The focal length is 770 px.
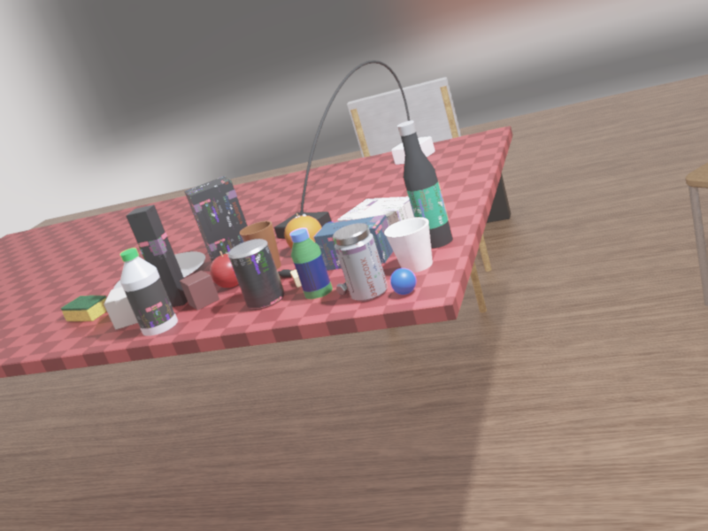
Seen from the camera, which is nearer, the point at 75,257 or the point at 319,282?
the point at 319,282

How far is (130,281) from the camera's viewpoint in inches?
54.19

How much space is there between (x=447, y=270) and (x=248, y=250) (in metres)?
0.350

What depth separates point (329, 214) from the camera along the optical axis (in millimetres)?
1713

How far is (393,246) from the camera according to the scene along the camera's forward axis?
4.331ft

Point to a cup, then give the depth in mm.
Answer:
[411, 244], 1301 mm

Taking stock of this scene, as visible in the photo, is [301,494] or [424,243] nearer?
[424,243]

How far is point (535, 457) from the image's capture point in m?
2.115

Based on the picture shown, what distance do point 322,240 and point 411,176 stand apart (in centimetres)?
20.9

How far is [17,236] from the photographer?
2.597 metres

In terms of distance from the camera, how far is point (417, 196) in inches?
53.86

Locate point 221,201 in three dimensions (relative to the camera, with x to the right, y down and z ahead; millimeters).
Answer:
(-278, -135, 1610)

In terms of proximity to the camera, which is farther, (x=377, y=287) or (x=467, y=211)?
(x=467, y=211)

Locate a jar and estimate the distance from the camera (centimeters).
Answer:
(359,262), 124.5 centimeters

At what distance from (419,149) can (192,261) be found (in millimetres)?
633

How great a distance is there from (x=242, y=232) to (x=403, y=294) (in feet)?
1.440

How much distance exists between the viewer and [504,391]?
2.448 metres

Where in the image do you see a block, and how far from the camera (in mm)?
[199,290], 1458 mm

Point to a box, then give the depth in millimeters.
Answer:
[157,250], 1471 millimeters

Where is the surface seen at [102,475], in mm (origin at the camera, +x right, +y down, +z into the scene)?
(-884, 738, 2691)

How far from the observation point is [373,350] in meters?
2.962
